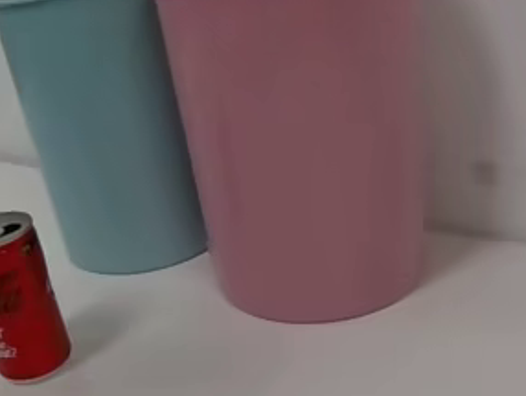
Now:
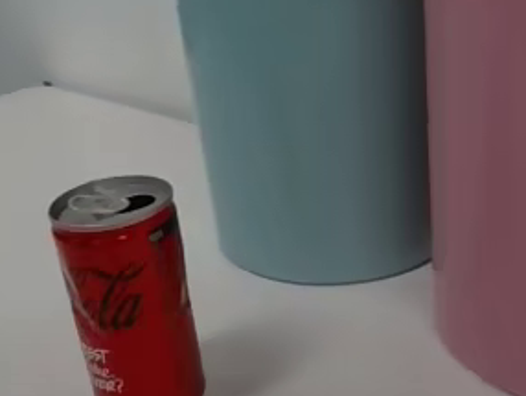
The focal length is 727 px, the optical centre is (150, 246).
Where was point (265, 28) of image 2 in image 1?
[78, 103]
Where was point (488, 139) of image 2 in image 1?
[217, 164]
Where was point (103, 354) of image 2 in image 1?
[0, 332]
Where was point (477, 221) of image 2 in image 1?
[222, 214]
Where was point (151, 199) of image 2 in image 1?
[18, 226]
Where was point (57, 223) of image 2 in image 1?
out of view
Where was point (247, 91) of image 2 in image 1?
[71, 145]
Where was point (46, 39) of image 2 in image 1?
out of view
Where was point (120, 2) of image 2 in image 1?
out of view
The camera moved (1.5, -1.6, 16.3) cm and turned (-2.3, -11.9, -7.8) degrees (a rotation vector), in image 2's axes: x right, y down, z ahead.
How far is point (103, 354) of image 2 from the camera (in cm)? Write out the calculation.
In image 1: (0, 332)
Lens distortion: small
With the camera's turn undone = (0, 332) rotated by (2.3, 11.9, 7.8) degrees = (145, 291)
Shift in y = 291 - 354 = -63 px
Pixels from centre = 291 - 246 = 45 px
Depth = (focal length * move down - pixels from centre * move ahead) / shift = (727 * (-1.6) - 45 * 16.3) / (-63) = (-1163.2 - 733.5) / (-63) = -1896.7 / (-63) = 30.1 cm
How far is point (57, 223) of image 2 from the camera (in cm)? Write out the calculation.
In image 1: out of view, so can't triangulate
Estimated depth: about 28.4 cm
